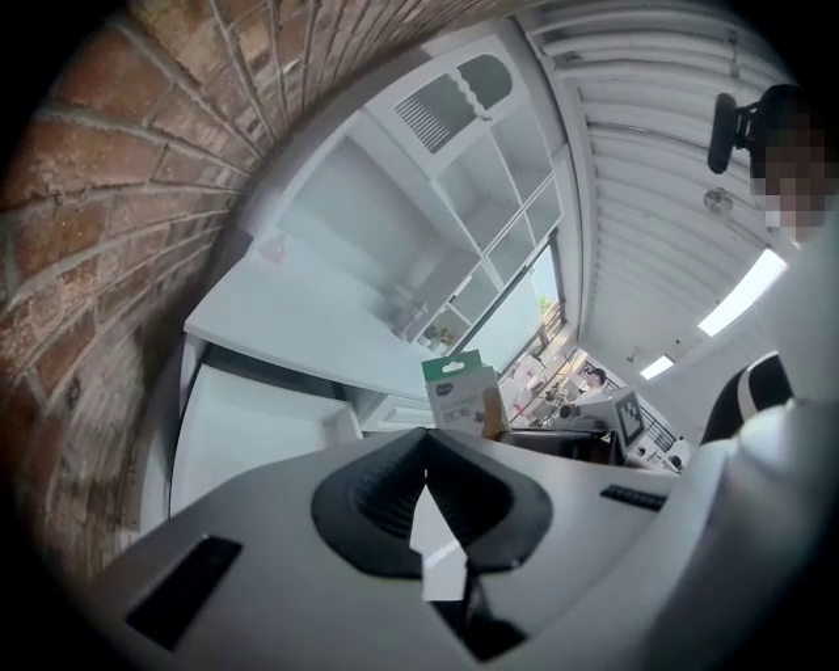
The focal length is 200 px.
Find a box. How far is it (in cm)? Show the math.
Location: (462, 391)
Edge pixels: (430, 407), (499, 389)
Size in pixels = √((499 − 430)² + (407 − 389)²) = 71 px
Real size ≈ 7.0 cm
Distance = focal length × real size ÷ size in pixels = 200 × 7.0 ÷ 71 = 19.7 cm
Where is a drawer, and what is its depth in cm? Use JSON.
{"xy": [261, 421], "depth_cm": 33.7}
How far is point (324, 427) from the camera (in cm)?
44.9
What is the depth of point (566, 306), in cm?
321.4
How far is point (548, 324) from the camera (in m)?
3.36
